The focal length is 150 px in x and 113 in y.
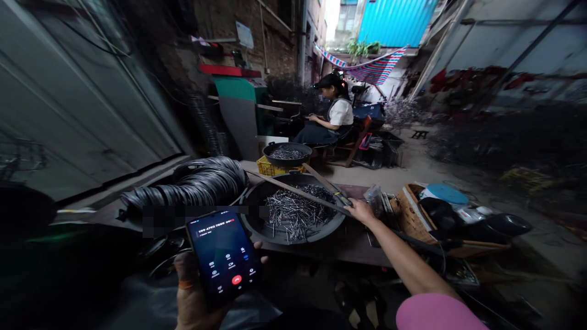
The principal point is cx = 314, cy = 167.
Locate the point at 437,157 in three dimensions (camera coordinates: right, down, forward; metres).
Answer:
(1.805, -0.195, 2.125)

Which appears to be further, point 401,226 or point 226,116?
point 226,116

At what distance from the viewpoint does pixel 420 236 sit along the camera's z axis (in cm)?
48.8

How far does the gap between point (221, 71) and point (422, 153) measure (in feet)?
9.109

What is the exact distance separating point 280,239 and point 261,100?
4.801ft

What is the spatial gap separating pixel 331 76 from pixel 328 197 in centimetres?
129.3

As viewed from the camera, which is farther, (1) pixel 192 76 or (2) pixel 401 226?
(1) pixel 192 76

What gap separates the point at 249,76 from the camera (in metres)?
1.185

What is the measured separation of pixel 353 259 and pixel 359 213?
0.215 meters

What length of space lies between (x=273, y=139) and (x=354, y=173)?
1047mm

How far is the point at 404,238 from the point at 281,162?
114.7cm

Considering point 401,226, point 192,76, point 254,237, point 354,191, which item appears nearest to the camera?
point 254,237

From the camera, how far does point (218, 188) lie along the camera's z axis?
1.785 feet

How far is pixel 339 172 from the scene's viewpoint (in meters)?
1.686

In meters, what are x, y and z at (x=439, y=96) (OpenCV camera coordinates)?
(3.402, -2.559, 3.945)

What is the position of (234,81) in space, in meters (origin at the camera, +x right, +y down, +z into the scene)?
(-0.643, -0.927, 1.182)

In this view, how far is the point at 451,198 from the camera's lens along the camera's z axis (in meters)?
0.518

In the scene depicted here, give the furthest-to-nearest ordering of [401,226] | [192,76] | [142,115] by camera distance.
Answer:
[192,76] → [142,115] → [401,226]

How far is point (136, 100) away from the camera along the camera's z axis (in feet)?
3.316

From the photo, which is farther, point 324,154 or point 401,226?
point 324,154

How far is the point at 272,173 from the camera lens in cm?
141.1

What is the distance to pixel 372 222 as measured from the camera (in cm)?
41.5

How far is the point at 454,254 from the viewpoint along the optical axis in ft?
1.597
